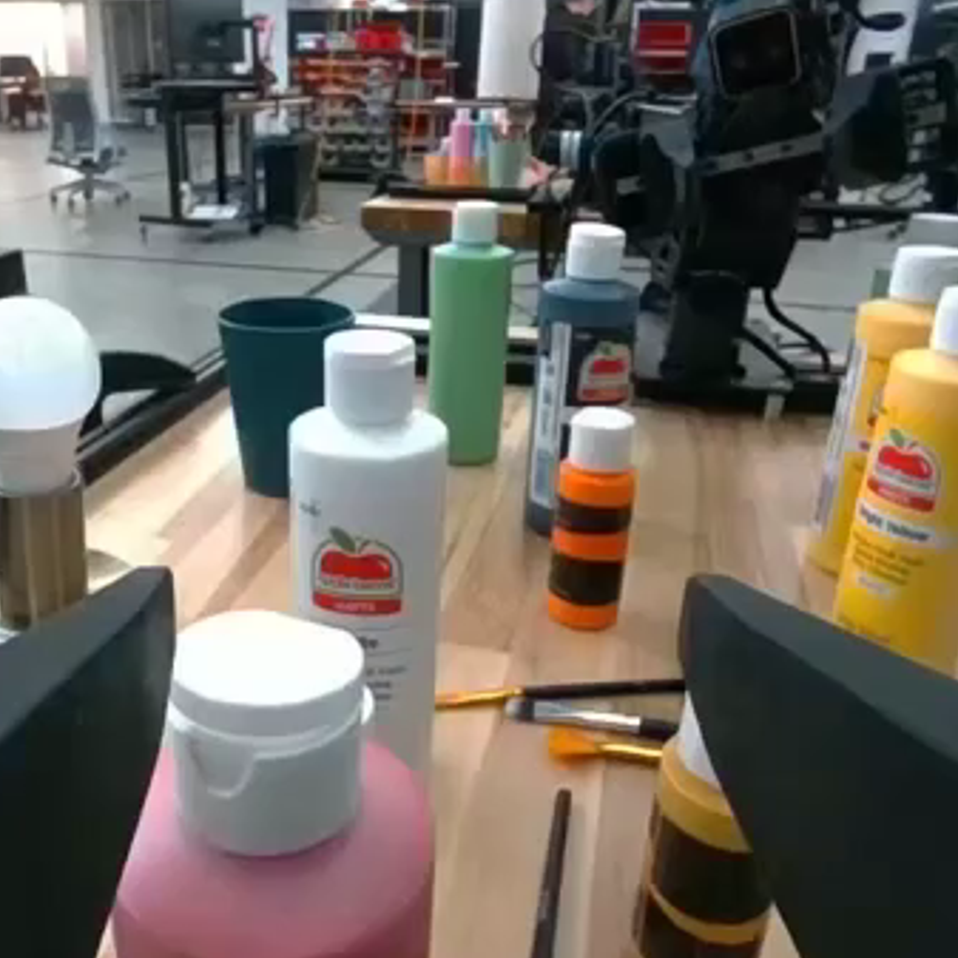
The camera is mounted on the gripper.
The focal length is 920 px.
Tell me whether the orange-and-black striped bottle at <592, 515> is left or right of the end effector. The orange-and-black striped bottle at <592, 515>? right.
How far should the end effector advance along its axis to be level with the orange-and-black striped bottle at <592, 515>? It's 24.0 centimetres.
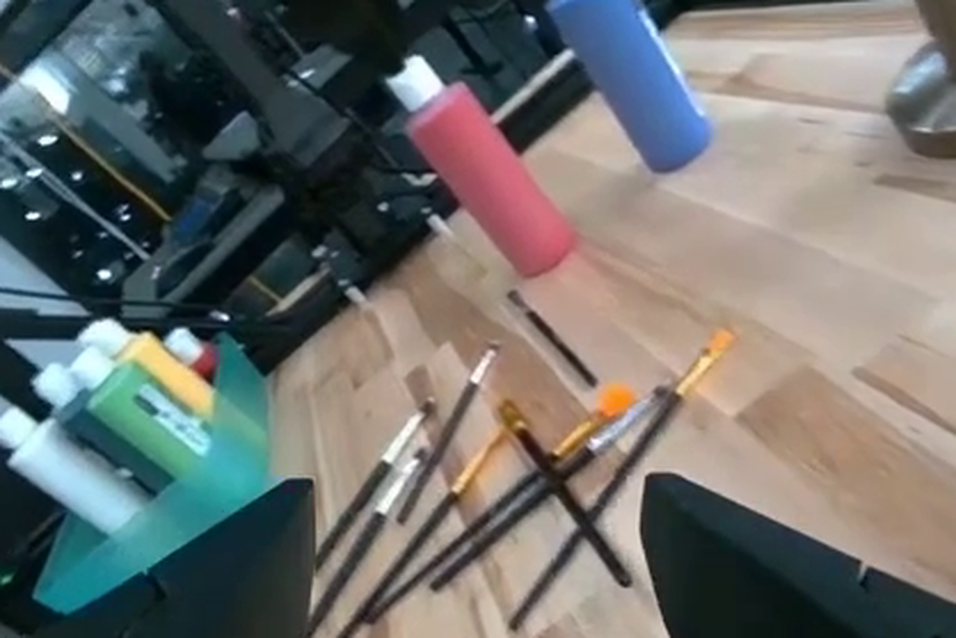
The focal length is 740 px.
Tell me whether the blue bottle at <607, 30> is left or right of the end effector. The blue bottle at <607, 30>? right.
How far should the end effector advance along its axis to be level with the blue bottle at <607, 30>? It's 40.2 centimetres.
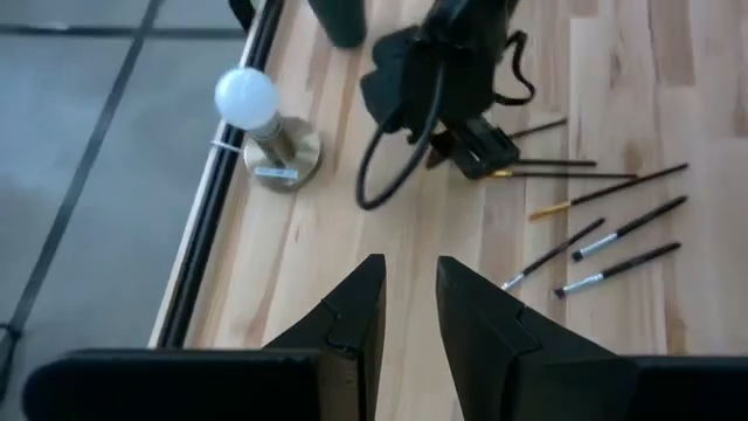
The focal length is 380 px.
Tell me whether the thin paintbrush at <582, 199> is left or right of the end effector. The thin paintbrush at <582, 199>? right.
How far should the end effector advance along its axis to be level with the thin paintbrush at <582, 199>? It's 28.9 centimetres.
